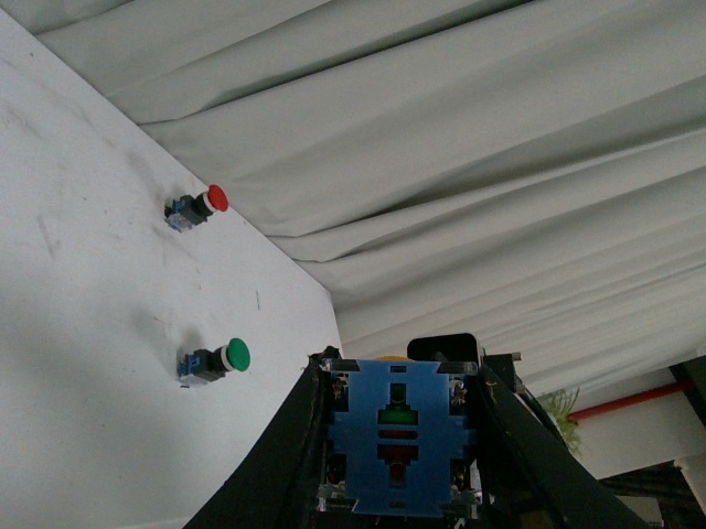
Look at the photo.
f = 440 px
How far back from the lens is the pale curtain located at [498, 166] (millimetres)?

approximately 759 millimetres

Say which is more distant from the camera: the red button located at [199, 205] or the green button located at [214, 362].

the red button

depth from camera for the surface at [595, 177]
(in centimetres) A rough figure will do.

approximately 82 centimetres

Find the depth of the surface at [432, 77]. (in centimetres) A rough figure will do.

approximately 56 centimetres

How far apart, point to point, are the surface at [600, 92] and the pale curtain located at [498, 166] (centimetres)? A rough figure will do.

approximately 18 centimetres

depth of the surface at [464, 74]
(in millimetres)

approximately 567 millimetres

